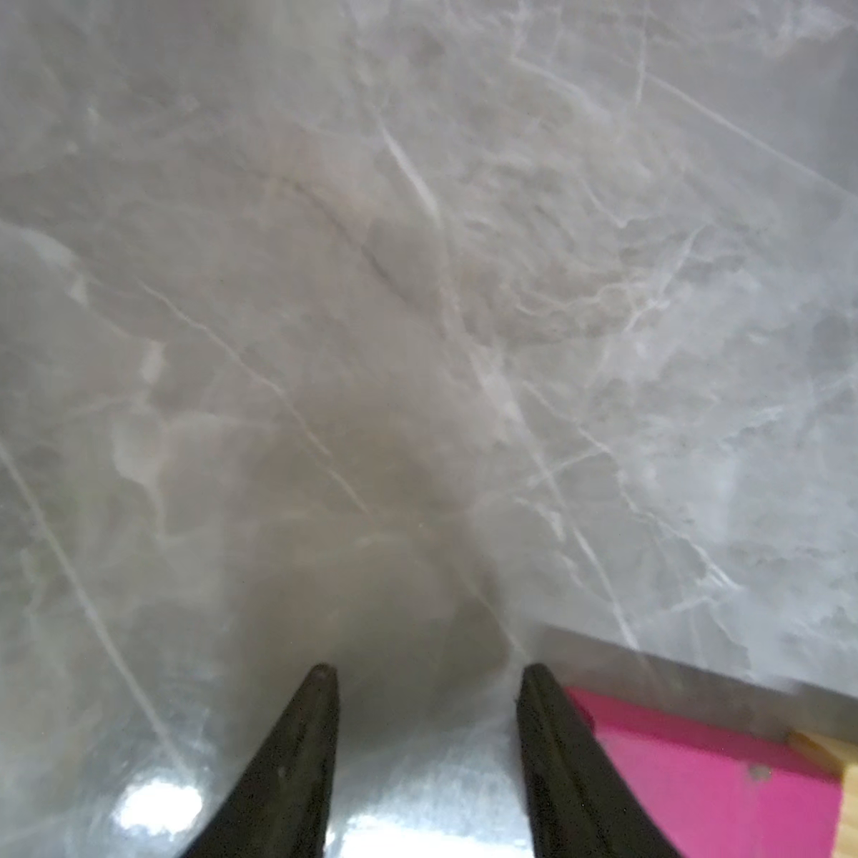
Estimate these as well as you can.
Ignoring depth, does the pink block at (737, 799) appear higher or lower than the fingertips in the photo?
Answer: Lower.
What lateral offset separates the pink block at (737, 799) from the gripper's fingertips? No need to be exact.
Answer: Right by 0.06 m.
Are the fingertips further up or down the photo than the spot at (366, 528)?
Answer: Down.
